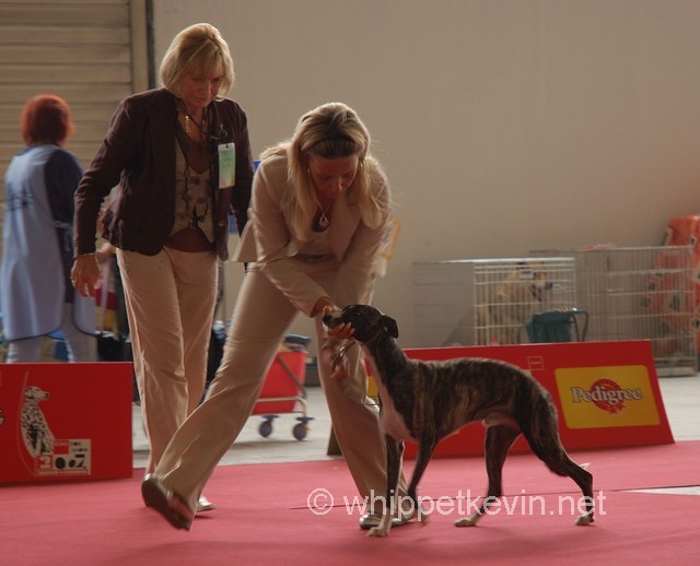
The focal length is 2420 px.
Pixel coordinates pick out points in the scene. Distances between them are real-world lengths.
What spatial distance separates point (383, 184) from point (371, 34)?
1270 centimetres

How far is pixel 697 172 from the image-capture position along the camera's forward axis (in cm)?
2109

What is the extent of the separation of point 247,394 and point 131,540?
52cm

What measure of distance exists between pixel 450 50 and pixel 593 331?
2.58m

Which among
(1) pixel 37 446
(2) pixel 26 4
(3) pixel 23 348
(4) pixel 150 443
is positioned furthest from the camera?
(2) pixel 26 4

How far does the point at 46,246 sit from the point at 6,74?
6586 millimetres

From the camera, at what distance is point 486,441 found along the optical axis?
6980 mm

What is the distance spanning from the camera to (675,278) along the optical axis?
19.3 m

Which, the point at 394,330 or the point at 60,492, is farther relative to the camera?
the point at 60,492

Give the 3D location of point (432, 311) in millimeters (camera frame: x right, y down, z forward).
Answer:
(641, 225, 18797)

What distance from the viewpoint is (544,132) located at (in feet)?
66.5

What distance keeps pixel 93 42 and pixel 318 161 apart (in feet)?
39.1

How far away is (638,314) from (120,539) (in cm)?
1306

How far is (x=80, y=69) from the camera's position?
17969 mm

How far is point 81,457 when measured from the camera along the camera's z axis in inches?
382

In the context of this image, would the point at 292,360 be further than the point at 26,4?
No

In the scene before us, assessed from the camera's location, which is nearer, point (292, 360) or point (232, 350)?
point (232, 350)

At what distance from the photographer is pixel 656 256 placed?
1986 centimetres

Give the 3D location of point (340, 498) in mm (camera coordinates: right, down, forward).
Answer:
(-32, 739, 8273)

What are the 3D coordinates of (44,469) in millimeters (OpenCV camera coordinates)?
(-1215, 741, 9617)

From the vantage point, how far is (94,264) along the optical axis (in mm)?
7727

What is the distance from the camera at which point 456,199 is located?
1983 centimetres

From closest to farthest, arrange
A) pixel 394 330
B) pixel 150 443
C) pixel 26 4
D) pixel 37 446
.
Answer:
pixel 394 330, pixel 150 443, pixel 37 446, pixel 26 4
